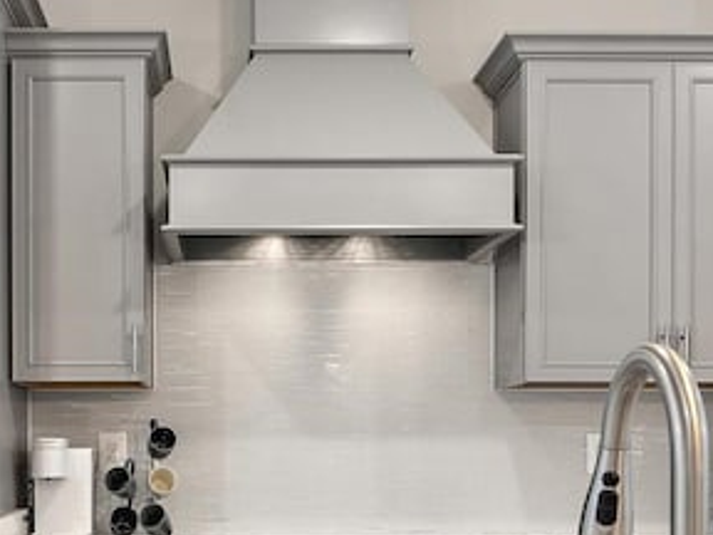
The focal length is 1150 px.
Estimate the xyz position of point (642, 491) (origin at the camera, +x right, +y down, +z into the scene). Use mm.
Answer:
(916, 721, 3695)

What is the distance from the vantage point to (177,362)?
364cm

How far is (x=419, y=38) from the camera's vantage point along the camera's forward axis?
12.5 feet

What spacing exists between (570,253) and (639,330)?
299 millimetres

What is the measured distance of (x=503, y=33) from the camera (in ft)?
12.4

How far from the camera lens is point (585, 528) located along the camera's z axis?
104 cm

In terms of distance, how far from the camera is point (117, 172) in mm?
3305

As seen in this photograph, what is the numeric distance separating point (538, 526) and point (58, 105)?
197 centimetres

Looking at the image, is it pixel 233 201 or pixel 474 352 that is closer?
pixel 233 201

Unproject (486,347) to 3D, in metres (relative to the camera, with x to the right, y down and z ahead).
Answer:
(0.42, 0.26, 3.72)

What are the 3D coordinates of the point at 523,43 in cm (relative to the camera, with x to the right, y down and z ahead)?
(48, -64, 342)

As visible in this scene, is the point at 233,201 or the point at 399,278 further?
the point at 399,278

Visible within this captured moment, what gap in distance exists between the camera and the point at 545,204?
3415 mm

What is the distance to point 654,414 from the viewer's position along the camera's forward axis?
3699 millimetres

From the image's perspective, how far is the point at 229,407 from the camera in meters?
3.63

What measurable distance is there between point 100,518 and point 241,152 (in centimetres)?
125

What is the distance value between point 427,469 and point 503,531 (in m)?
0.31

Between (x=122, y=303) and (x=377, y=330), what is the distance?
0.87 m

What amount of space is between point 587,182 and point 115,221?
138 centimetres

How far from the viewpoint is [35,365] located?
10.5 ft
